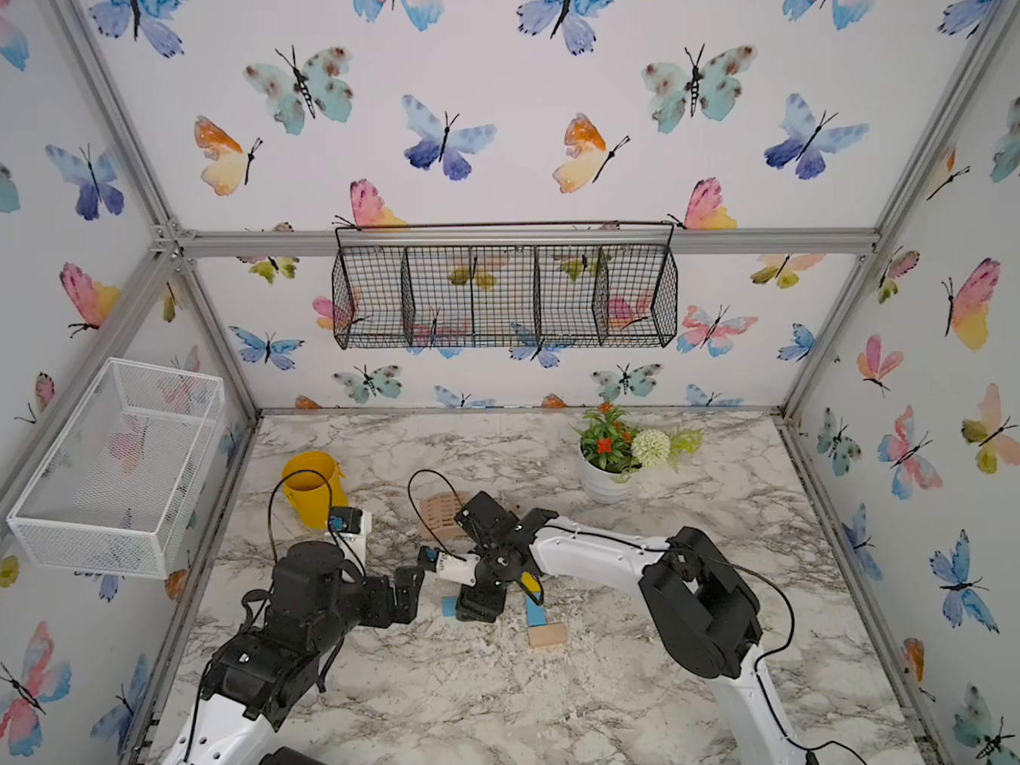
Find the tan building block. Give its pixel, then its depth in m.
(545, 633), 0.908 m
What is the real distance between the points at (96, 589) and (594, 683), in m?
0.75
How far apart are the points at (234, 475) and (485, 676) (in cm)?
68.5
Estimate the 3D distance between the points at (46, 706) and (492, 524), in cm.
60.6
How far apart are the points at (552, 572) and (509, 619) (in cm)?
26.8
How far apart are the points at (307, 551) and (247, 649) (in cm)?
10.6
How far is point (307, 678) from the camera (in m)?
0.55
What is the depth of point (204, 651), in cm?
90.2
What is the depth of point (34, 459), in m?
0.63
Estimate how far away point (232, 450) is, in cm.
122.3
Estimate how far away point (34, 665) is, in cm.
70.1
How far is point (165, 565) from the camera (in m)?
0.66
